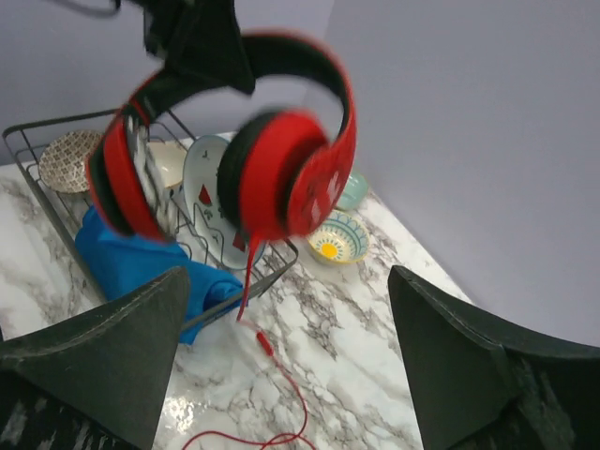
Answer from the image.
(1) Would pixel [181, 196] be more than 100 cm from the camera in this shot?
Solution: no
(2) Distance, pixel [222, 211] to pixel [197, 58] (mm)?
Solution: Straight line: 144 mm.
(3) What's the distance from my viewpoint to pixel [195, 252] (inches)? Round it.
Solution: About 24 in from the camera.
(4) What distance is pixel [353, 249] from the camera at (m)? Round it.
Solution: It's about 0.68 m away.
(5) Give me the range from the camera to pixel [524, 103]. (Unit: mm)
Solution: I'd estimate 562 mm.
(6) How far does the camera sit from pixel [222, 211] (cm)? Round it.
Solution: It's roughly 22 cm from the lens.
